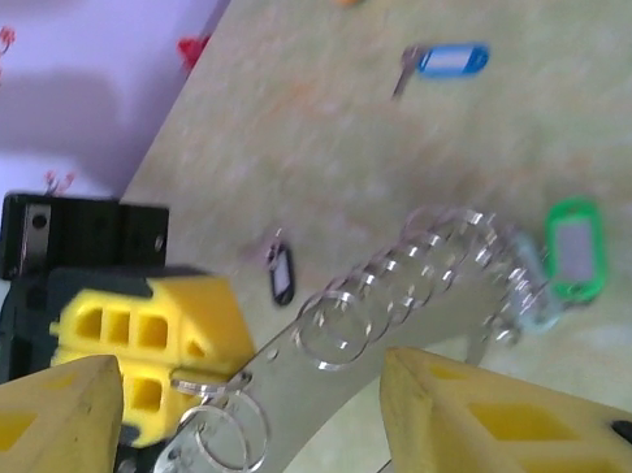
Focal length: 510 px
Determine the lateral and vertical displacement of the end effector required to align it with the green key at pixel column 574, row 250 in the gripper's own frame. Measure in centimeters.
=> 14.9 cm right, 5.3 cm down.
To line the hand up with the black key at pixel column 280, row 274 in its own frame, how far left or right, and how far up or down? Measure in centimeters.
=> 2.6 cm right, 14.6 cm down.
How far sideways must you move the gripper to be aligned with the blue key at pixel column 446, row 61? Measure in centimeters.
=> 13.2 cm right.
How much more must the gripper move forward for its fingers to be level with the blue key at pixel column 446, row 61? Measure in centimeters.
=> 26.2 cm.
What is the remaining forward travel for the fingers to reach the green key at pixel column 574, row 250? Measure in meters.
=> 0.124 m.
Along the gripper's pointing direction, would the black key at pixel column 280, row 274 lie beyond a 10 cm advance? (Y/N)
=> Y.
